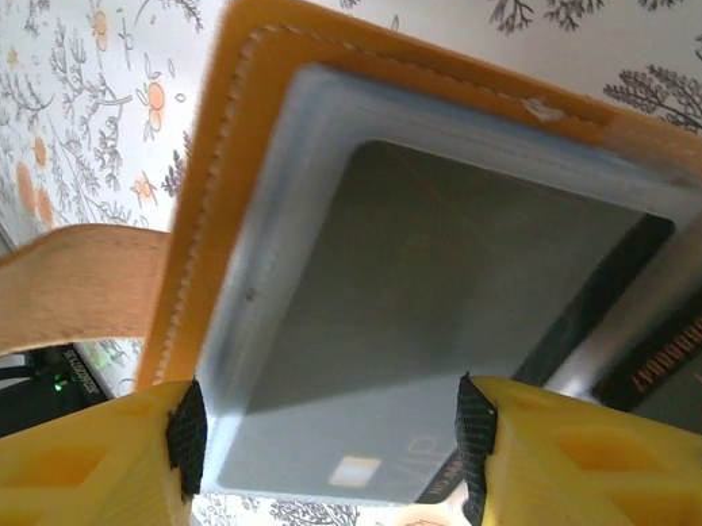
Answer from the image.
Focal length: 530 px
In the gripper's own coordinates, how far up or down is the grey card seen at [403, 296] from its approach axis (m)?
up by 0.023
Measure the gap from the fingertips to the dark card seen at [701, 350]. (Unit: m) Leave out the unit.
0.060
can u tell if the grey card seen at [403, 296] is left or right of gripper
right
